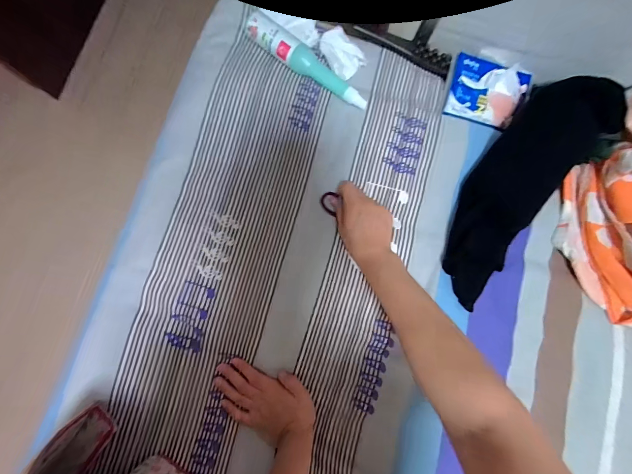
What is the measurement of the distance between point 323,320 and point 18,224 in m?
1.307

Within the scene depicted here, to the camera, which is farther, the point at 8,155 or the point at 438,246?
the point at 8,155

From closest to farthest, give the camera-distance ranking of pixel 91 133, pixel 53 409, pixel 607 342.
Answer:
pixel 53 409
pixel 607 342
pixel 91 133

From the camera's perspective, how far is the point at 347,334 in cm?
43.6

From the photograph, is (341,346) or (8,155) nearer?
(341,346)

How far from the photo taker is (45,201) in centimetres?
113.0

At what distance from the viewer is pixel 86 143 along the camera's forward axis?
47.03 inches

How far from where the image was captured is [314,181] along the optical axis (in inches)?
18.02

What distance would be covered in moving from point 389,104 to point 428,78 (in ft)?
0.294

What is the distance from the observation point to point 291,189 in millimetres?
454

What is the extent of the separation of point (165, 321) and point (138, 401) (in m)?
0.112

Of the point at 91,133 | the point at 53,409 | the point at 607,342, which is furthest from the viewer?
the point at 91,133

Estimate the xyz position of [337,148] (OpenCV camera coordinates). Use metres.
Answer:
(0.034, -0.138, 0.467)

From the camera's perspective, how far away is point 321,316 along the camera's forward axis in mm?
435

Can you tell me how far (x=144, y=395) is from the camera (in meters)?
0.415

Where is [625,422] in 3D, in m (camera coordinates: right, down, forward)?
(0.452, 0.271, 0.439)

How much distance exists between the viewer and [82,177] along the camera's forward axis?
121.2cm

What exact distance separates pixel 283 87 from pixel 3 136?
121.0cm

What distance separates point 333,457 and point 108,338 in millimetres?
356

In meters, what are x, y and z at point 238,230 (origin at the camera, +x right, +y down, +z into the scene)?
(-0.114, -0.009, 0.439)

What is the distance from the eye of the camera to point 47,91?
1022mm

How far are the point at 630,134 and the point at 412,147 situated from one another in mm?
302
